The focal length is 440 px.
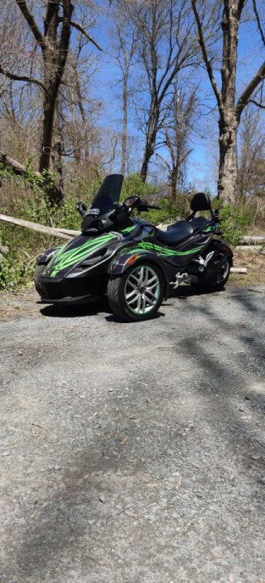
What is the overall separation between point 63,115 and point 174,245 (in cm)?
1045

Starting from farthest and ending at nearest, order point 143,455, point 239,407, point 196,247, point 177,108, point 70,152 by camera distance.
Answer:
1. point 177,108
2. point 70,152
3. point 196,247
4. point 239,407
5. point 143,455

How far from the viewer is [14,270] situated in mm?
6805

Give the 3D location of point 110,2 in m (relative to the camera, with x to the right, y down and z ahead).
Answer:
(-0.52, -6.87, 10.49)

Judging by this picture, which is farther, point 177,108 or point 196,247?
point 177,108

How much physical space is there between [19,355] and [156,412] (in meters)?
1.54

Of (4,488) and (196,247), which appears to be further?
(196,247)

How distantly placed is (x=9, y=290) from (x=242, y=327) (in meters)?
3.51

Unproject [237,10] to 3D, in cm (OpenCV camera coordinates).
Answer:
(299, -807, 1267)

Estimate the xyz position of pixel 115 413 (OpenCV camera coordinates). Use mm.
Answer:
(-104, 746, 2705)

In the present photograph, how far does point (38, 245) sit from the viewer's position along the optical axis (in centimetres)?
824

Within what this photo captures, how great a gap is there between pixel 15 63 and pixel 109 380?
8015 mm

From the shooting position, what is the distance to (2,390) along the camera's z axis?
3.03 meters

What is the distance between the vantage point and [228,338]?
427 cm

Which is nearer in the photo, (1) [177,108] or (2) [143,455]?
(2) [143,455]

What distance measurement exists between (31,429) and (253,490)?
4.05ft

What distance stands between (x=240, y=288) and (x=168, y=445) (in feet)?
16.6

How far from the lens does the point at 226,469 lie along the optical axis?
2.14 meters

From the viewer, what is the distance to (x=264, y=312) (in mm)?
5398

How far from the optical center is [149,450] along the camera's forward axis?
2.29 meters

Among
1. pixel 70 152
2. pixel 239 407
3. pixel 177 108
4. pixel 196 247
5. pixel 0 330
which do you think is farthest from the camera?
pixel 177 108

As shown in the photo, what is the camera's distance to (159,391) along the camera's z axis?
3018mm

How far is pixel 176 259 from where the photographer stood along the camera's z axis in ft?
19.1
